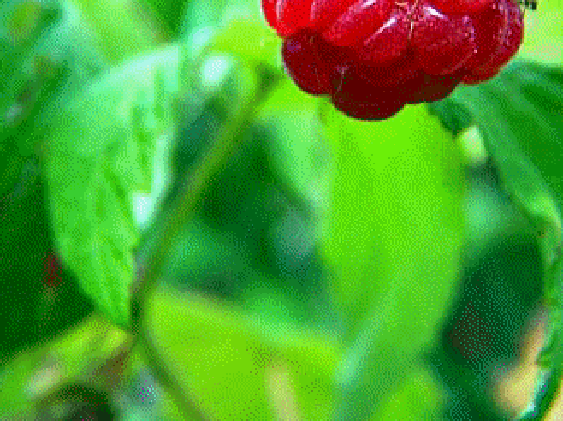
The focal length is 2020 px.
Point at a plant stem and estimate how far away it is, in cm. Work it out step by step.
Location: (199, 187)
Endpoints: (132, 310), (266, 74)
Size in pixels = √((266 - 132)² + (310 - 74)²) = 271 px
Real size ≈ 2.5 cm
Depth = focal length · real size / size in pixels = 2020 · 2.5 / 271 = 18.6 cm
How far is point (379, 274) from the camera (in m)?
0.204
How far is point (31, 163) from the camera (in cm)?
17.5
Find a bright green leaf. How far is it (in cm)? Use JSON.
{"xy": [389, 249], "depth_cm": 20.2}
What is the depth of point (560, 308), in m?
0.152
